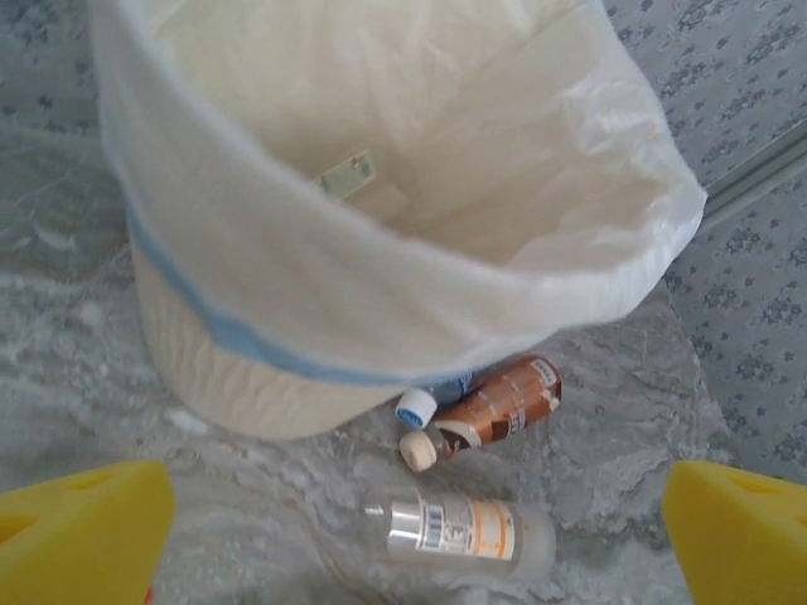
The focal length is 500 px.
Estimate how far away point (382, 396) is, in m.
0.275
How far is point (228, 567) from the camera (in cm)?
33.9
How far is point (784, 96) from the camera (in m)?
0.581
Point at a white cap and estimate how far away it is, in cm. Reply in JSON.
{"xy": [416, 409], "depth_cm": 41.2}
